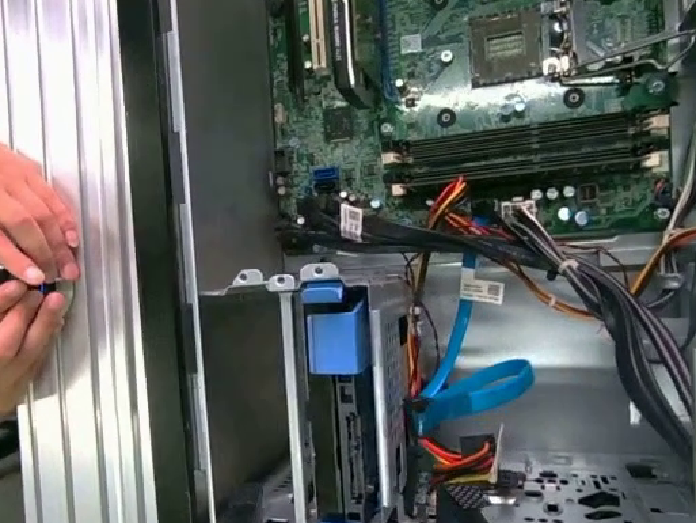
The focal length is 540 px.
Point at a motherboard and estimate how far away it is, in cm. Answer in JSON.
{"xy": [514, 79], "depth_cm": 33.0}
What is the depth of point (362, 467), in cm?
24.1
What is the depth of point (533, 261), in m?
0.283
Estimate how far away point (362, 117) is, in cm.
36.5
